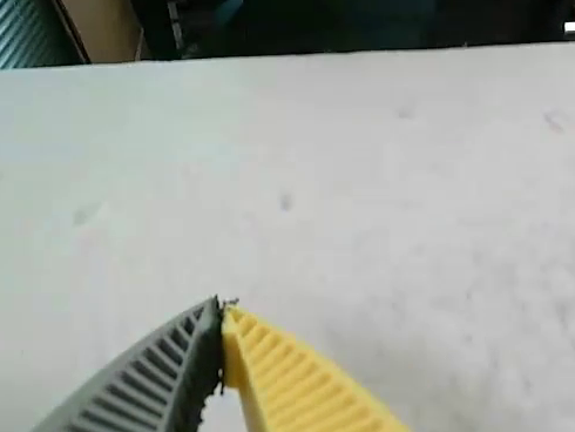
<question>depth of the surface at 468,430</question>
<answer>Looking through the camera, the surface at 468,430 is about 24.7 centimeters away.</answer>
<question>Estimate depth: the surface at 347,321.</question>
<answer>Relative to the camera, the surface at 347,321 sits at a depth of 29.0 centimeters.</answer>
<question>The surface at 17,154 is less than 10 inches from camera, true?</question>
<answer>No</answer>
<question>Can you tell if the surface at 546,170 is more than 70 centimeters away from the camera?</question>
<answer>No</answer>
